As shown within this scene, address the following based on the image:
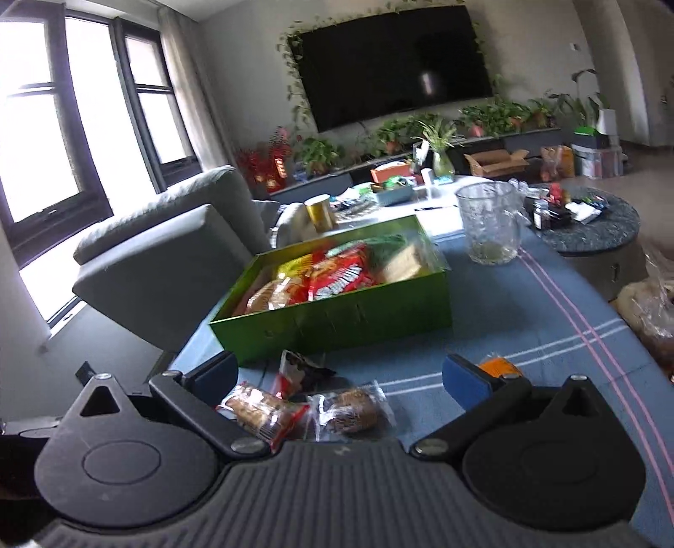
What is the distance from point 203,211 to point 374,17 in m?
2.449

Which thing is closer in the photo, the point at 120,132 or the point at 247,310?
the point at 247,310

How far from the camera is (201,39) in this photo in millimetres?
1975

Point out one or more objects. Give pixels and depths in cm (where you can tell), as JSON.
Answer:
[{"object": "clear glass jug", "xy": [489, 224]}, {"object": "green box", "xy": [358, 316], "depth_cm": 32.0}, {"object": "round white table", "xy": [438, 207], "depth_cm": 95.4}, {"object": "grey armchair", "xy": [169, 261], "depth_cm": 63.1}, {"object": "wall TV", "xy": [396, 63], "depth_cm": 208.5}]

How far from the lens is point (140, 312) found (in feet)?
2.521

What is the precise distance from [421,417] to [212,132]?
8.217 feet

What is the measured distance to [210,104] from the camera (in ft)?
6.873

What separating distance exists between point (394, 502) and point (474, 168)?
2.396 m

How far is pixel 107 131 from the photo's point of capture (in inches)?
50.95

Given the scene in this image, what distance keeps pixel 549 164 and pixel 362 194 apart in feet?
6.166

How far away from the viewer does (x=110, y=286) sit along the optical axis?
0.662m

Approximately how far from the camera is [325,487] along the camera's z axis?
0.141 feet

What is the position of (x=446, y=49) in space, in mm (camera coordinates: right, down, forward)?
(884, -1926, 1984)

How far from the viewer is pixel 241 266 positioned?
0.701 meters

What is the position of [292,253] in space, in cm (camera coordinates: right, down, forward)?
(-7.8, -4.4, 51.2)

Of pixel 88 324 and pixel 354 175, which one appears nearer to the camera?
pixel 88 324

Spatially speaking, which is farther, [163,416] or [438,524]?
[163,416]

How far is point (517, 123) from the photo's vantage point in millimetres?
2053
